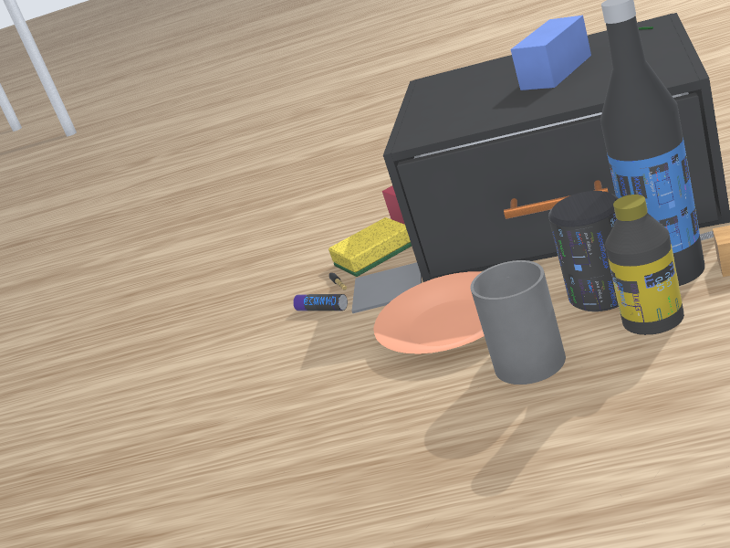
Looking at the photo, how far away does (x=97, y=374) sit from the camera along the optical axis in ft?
4.12

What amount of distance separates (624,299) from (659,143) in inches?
6.15

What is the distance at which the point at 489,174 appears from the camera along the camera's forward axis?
1107 mm

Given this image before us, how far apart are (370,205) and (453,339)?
470 mm

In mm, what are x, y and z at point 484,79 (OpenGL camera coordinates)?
(157, 254, -1267)

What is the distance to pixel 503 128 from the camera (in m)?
1.09

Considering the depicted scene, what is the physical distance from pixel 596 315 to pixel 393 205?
42.9 centimetres

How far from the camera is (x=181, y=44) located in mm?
3280

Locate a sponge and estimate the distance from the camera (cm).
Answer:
[370, 247], 127.5 cm

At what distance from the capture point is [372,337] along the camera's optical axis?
112.1 cm

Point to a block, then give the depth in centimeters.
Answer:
[551, 53], 114.4 centimeters

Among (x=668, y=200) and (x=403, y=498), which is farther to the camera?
(x=668, y=200)

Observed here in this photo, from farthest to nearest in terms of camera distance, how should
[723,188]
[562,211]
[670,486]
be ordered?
[723,188]
[562,211]
[670,486]

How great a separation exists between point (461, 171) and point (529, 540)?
18.85 inches

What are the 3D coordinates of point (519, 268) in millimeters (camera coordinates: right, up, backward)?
(154, 6, -963)

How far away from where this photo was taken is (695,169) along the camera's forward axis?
1.07 meters

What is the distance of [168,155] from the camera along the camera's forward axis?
6.845ft

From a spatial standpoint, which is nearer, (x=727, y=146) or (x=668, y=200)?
(x=668, y=200)

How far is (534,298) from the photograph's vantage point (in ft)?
2.99
